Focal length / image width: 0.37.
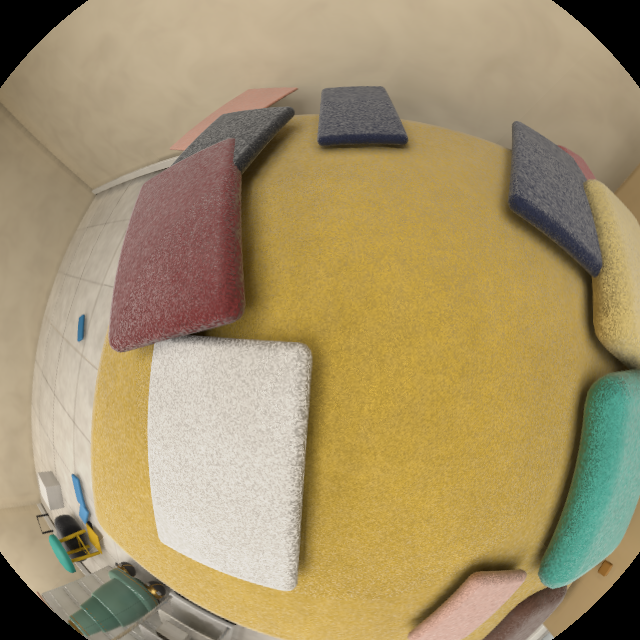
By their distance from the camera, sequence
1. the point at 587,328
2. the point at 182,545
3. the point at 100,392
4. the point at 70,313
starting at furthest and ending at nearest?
the point at 70,313, the point at 100,392, the point at 587,328, the point at 182,545

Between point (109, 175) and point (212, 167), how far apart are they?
2.720 metres

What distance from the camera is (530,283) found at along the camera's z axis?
413 millimetres

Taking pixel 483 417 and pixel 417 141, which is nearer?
pixel 483 417

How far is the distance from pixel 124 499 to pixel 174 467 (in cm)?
42.8

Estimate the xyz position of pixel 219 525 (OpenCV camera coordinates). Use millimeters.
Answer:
(-193, 395, 308)

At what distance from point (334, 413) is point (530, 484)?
511 mm

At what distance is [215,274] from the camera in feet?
1.290

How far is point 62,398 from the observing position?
1.149 m

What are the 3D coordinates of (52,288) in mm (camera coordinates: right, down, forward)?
(-3396, -400, 1611)

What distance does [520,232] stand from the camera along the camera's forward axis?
1.471 ft

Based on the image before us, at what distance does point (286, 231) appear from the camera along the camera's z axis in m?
0.537

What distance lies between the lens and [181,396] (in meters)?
0.386

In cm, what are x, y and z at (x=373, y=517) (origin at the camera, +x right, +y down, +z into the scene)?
(10.5, 38.9, 34.8)

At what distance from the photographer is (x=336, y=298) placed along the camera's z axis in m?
0.475

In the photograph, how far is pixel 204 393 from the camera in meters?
0.381

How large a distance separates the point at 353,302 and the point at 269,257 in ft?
0.719

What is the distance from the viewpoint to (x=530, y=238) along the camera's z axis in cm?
44.0

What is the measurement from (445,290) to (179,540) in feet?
2.665

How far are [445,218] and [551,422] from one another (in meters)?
0.557

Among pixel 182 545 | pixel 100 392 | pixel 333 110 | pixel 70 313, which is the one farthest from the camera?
pixel 70 313

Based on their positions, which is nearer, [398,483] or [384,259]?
[398,483]

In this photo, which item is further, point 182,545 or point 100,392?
point 100,392
